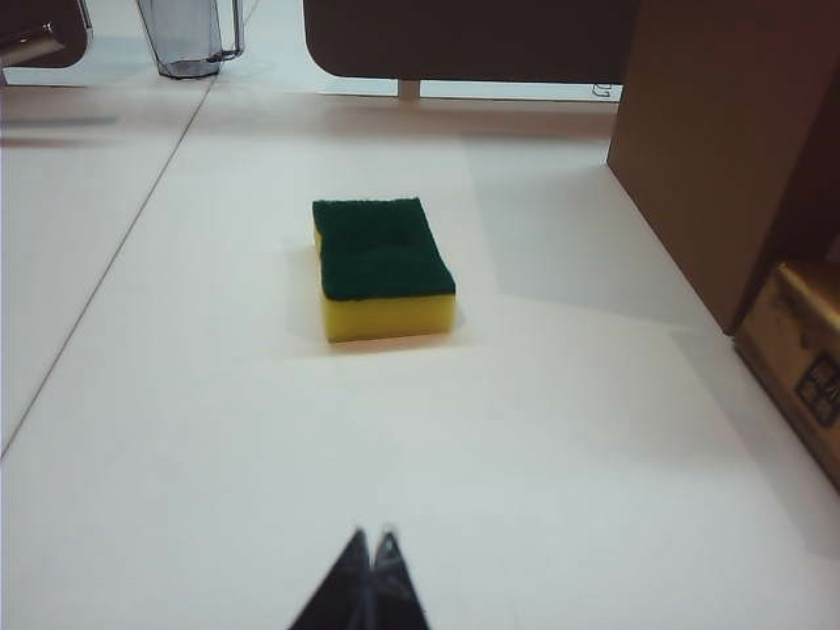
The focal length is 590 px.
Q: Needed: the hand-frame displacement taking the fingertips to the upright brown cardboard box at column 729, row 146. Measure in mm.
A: right: 171, up: 1 and forward: 273
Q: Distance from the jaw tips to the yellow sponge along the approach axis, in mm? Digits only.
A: 228
